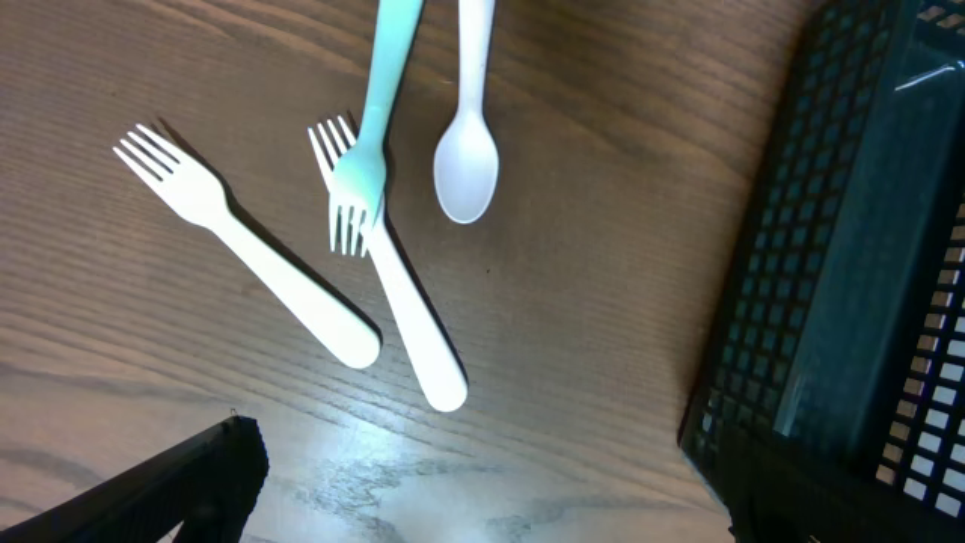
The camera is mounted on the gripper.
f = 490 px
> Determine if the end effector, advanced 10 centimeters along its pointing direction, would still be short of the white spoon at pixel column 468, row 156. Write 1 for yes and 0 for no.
1
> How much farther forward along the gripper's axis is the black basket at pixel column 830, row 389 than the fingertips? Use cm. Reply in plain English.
About 14.8 centimeters, forward only.
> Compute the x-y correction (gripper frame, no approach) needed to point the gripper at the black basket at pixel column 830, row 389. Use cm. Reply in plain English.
Shift 19.6 centimeters right and 10.9 centimeters down.
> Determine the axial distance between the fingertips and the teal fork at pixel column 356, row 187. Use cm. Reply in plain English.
16.3 centimeters ahead.
